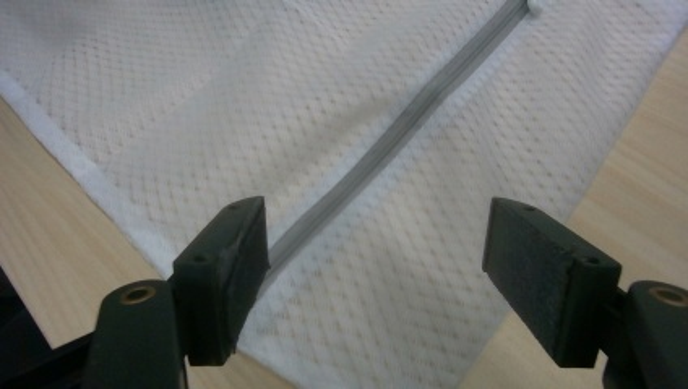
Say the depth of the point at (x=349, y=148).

The point at (x=349, y=148) sits about 6.8 in away.

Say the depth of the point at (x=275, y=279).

The point at (x=275, y=279) sits about 5.9 in away.

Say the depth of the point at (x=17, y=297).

The point at (x=17, y=297) sits about 6.6 in away.

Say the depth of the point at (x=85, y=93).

The point at (x=85, y=93) sits about 8.2 in away.

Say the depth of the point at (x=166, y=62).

The point at (x=166, y=62) sits about 8.3 in away.

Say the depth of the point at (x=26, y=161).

The point at (x=26, y=161) sits about 7.5 in away.

